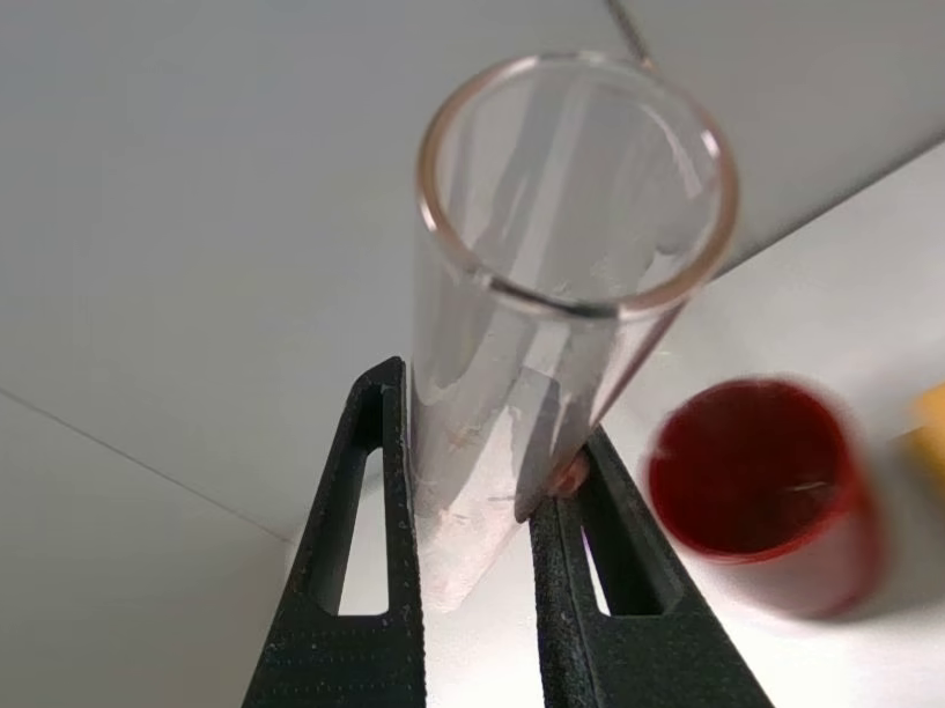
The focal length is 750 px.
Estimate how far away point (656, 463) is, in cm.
33.3
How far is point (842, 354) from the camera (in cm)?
38.9
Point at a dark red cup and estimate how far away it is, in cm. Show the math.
Location: (761, 495)
Opposite edges: (713, 386), (811, 616)
Size in pixels = √((811 − 713)² + (616 − 386)²) = 250 px
True size ≈ 11.2 cm
Distance = focal length × true size ÷ size in pixels = 750 × 11.2 ÷ 250 = 33.6 cm
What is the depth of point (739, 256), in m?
0.46
